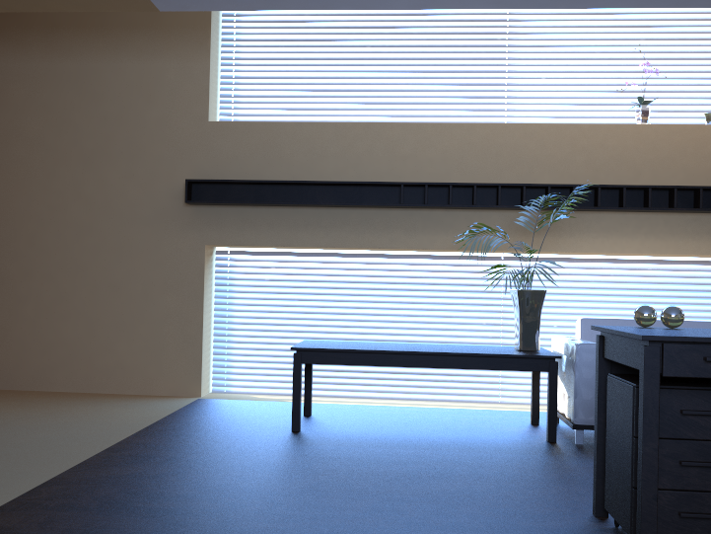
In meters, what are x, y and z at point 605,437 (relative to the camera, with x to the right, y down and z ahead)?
(1.17, 0.80, 4.14)

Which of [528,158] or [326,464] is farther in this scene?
[528,158]

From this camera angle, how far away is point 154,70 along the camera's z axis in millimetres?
8049

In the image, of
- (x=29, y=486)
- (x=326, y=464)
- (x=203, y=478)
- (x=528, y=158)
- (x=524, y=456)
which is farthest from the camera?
(x=528, y=158)

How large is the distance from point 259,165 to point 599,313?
11.1 feet

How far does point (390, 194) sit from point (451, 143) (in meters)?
0.71

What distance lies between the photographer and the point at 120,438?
18.8ft

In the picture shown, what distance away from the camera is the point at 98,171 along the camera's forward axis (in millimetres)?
8056

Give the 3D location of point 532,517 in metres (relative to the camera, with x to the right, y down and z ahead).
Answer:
(0.81, 1.16, 4.08)

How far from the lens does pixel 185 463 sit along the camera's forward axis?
5.02 metres

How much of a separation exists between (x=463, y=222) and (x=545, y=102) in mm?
1428

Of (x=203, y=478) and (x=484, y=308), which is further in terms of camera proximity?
(x=484, y=308)

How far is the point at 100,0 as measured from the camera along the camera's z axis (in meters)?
6.13

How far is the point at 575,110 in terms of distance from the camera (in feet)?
26.9

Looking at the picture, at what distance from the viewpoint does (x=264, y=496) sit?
4287 millimetres

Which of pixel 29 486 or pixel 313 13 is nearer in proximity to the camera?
pixel 29 486

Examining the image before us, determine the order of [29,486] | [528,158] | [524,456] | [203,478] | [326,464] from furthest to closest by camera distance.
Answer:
[528,158] → [524,456] → [326,464] → [203,478] → [29,486]

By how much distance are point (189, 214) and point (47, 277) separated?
1472 mm

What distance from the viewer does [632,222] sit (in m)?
7.79

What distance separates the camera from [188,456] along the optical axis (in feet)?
17.1

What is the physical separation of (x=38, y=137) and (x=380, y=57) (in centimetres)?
330

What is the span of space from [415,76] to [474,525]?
5267 mm

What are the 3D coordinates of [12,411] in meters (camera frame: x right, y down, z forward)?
(-2.70, 1.14, 6.77)
